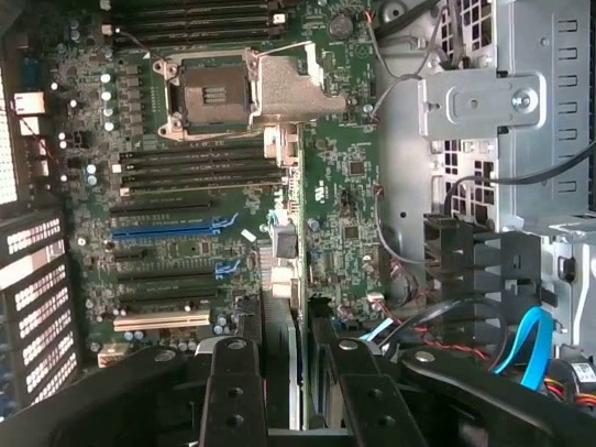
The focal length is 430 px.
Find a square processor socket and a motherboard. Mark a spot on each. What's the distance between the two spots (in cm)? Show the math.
Square processor socket: pixel (217, 91), depth ≈ 37.8 cm
Motherboard: pixel (213, 149), depth ≈ 38.2 cm
Offset across the image ≈ 5.0 cm
Depth offset = 38.2 - 37.8 = 0.4 cm
Straight-line distance = sqrt(offset across the image^2 + depth offset^2) = sqrt(5.0^2 + 0.4^2) = 5.0 cm
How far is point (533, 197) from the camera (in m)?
0.31
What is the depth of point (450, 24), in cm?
37.1
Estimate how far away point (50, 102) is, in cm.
36.1
